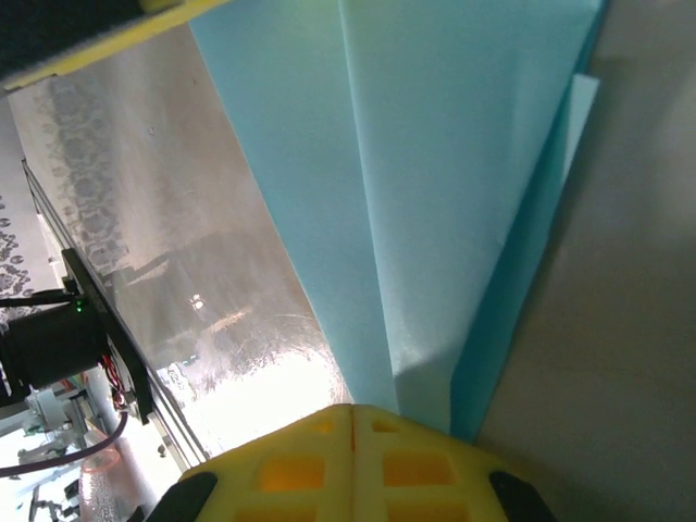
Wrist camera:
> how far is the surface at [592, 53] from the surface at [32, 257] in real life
29.1 inches
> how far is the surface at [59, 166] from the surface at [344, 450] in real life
14.5 inches
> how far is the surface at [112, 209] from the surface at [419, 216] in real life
8.9 inches
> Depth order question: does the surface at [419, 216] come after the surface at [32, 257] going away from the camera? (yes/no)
No
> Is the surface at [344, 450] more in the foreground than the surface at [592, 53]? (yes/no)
No
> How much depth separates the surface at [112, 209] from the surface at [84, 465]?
15.9 inches
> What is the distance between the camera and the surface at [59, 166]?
13.3 inches
